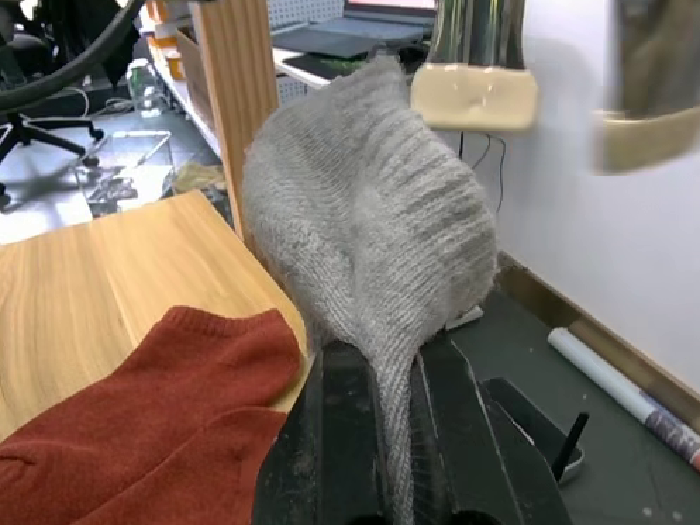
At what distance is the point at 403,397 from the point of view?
2.97 inches

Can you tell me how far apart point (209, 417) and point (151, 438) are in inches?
1.17

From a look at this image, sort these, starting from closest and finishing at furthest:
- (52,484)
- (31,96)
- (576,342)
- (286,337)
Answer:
(31,96) < (52,484) < (286,337) < (576,342)

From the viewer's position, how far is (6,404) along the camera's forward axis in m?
0.301

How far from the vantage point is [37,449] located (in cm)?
25.0

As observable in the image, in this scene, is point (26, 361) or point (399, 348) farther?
point (26, 361)

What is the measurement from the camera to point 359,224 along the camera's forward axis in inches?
3.81

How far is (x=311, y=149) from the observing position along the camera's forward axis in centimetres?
11.1

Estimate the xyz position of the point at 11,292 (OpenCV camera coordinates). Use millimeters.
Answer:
(-252, 22, 400)

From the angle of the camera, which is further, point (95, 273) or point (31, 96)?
point (95, 273)

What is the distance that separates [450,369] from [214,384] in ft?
0.812

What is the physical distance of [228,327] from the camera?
1.093 feet

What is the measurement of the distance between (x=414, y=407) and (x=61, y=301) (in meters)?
0.380

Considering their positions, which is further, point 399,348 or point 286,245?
point 286,245

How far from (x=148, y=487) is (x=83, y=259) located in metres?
0.253

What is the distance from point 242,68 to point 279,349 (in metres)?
0.196

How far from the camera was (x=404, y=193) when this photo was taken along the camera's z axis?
0.094 m

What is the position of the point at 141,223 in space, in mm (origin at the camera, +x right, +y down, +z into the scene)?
(-186, -35, 488)

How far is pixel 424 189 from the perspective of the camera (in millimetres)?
92

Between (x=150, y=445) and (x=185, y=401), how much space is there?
32mm

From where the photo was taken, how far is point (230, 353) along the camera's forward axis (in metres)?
0.317

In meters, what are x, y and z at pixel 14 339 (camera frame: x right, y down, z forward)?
(-0.220, 0.051, 0.350)

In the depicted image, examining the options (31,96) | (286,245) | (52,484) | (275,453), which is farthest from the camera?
(52,484)
